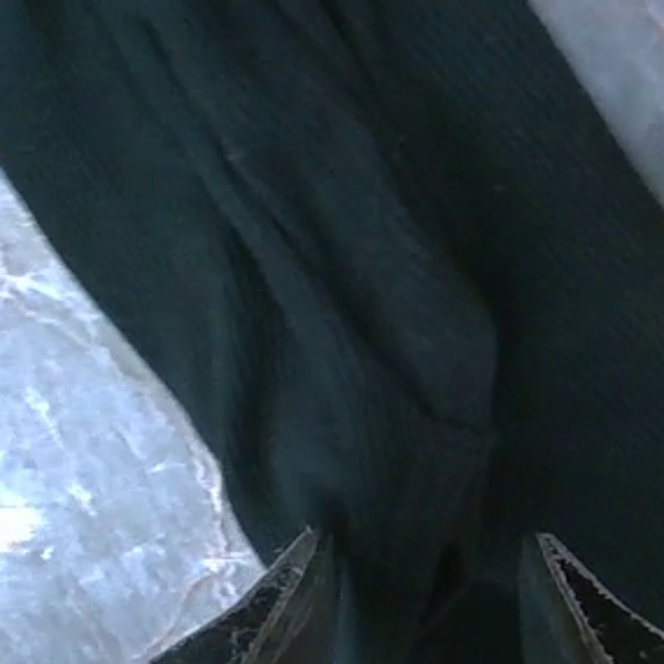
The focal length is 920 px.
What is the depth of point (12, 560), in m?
0.20
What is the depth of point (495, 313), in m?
0.15
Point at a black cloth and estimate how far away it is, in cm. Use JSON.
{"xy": [271, 94], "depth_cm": 12.9}
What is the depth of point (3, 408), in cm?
18.0
